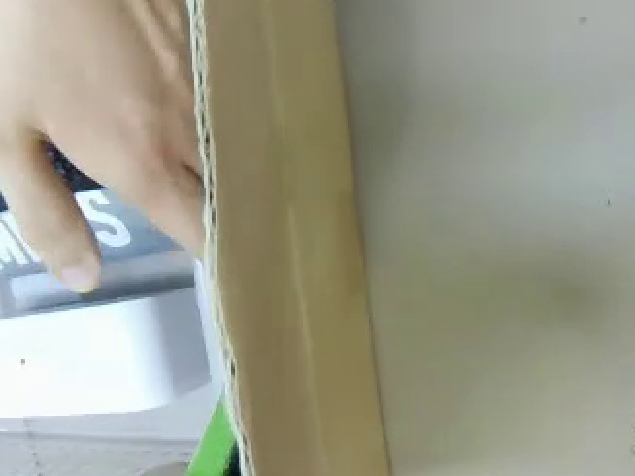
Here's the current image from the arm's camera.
farther target (pixel (26,463), pixel (540,82)) = pixel (26,463)
farther target (pixel (286,67), pixel (439,171)) = pixel (439,171)
farther target (pixel (100,102), the case seen at (20,366)) = the case seen at (20,366)
farther target (pixel (84,59), pixel (478,171)) = pixel (478,171)
distance from pixel (478,171) to the case seen at (20,366) = 0.242 m
